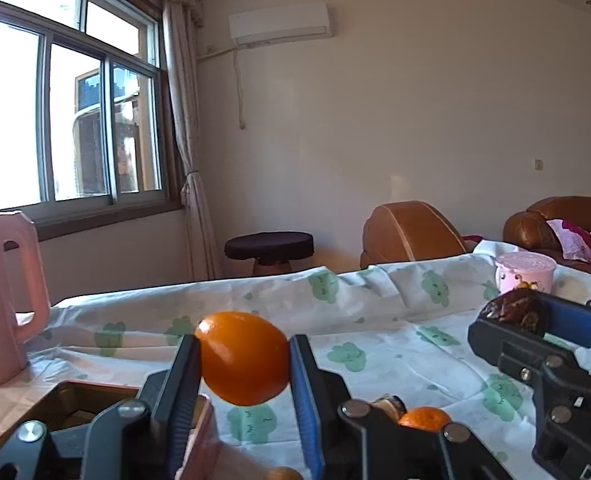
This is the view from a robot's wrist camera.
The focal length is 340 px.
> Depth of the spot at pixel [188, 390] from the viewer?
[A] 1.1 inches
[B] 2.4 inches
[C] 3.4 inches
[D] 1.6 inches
C
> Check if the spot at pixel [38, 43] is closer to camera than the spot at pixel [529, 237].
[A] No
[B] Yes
B
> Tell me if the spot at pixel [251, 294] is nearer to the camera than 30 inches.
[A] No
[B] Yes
B
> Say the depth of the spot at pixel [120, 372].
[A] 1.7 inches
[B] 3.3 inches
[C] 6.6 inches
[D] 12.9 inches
D
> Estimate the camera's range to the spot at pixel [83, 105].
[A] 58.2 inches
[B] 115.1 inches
A
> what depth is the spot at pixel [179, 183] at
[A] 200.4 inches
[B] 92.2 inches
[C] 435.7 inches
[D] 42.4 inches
B
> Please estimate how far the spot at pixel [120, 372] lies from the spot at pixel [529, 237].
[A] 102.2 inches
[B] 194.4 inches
A
